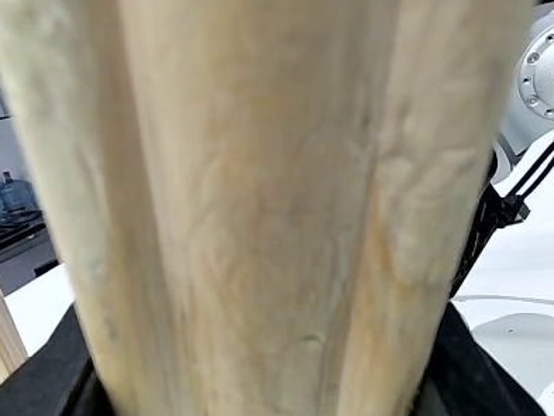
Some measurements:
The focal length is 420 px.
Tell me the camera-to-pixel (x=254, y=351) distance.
About 0.055 m
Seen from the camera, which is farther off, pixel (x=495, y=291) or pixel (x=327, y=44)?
Pixel (x=495, y=291)
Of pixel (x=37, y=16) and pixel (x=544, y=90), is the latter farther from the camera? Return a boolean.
True
